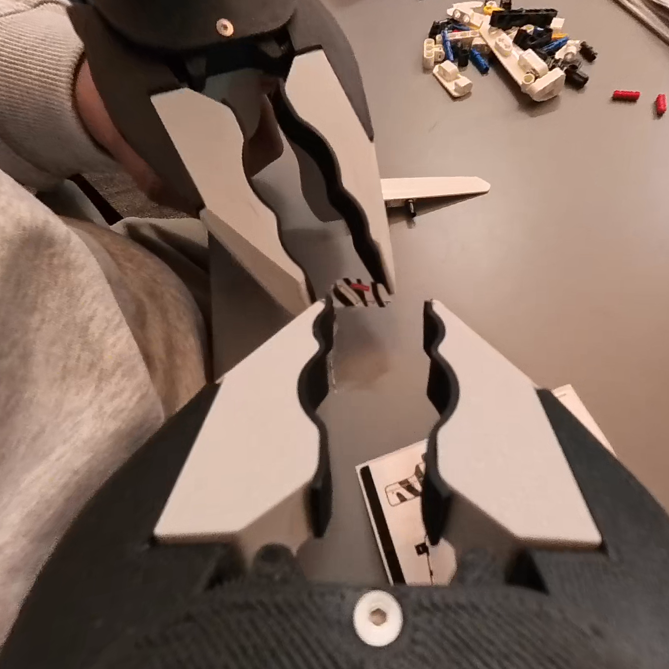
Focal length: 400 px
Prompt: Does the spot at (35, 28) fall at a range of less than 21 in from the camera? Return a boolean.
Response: True

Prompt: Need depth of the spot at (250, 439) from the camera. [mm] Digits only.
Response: 81

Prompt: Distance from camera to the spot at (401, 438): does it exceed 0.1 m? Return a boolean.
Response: True

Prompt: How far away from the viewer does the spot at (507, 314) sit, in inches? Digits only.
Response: 7.7

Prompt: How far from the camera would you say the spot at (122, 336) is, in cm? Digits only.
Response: 15.5

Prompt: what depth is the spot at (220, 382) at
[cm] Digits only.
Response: 9.7

